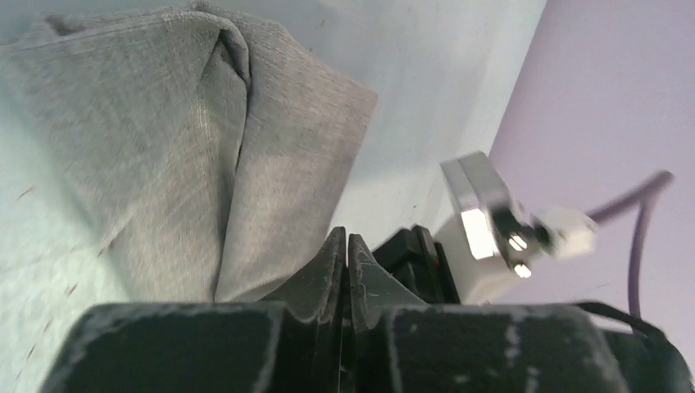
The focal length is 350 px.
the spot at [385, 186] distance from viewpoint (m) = 0.357
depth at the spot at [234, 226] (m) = 0.167
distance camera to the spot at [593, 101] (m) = 0.667
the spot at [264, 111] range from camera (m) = 0.146
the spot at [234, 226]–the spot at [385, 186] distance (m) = 0.212
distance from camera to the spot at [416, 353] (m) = 0.031
